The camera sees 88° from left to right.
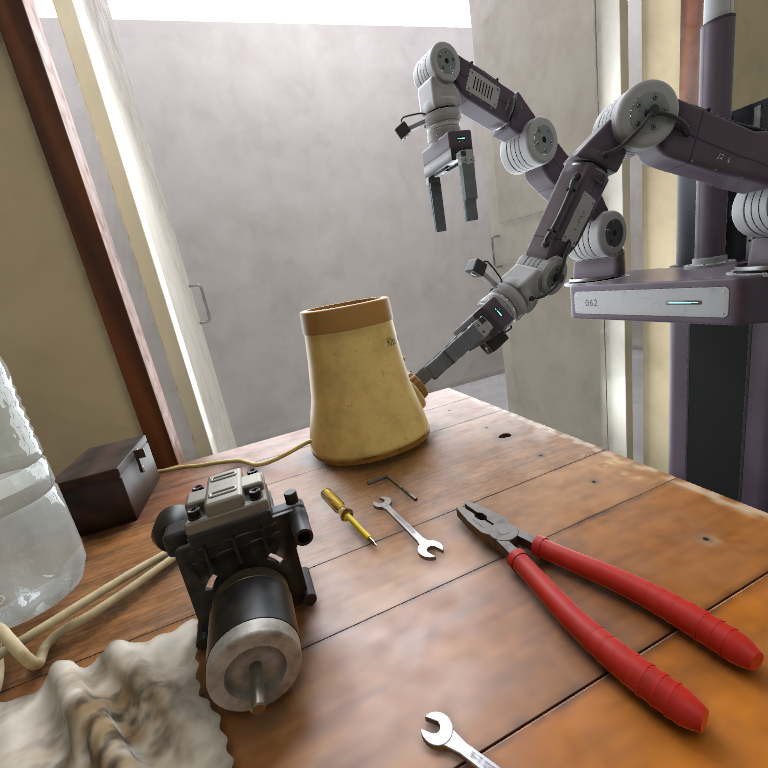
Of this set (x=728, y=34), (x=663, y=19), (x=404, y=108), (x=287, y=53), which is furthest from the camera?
(x=404, y=108)

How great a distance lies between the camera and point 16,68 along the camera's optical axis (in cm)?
58.9

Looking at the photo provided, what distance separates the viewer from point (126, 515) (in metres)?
0.497

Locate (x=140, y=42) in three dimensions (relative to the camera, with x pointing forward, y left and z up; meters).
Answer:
(2.253, 1.375, 1.929)

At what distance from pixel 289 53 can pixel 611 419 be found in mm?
2839

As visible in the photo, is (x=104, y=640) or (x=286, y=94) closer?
(x=104, y=640)

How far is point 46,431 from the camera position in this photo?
0.694m

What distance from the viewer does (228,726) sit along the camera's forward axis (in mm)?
238

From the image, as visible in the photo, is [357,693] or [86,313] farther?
[86,313]

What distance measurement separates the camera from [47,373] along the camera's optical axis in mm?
679

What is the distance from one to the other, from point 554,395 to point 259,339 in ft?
6.344

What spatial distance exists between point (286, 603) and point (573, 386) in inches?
66.00

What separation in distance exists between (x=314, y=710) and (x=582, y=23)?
5.984 feet

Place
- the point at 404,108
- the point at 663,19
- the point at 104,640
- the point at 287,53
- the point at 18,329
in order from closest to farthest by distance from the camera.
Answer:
the point at 104,640
the point at 18,329
the point at 663,19
the point at 287,53
the point at 404,108

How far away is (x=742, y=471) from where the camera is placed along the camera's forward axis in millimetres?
953

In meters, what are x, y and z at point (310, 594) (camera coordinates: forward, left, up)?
(0.316, 0.058, -0.167)

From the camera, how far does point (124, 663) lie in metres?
0.282

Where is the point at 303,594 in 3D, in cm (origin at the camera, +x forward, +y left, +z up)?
(31.9, 6.4, -16.8)

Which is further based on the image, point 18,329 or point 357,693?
point 18,329

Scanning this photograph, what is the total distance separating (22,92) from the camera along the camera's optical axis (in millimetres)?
597

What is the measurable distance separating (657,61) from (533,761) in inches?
65.63

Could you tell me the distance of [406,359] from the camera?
3189 mm

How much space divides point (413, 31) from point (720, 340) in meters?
3.009
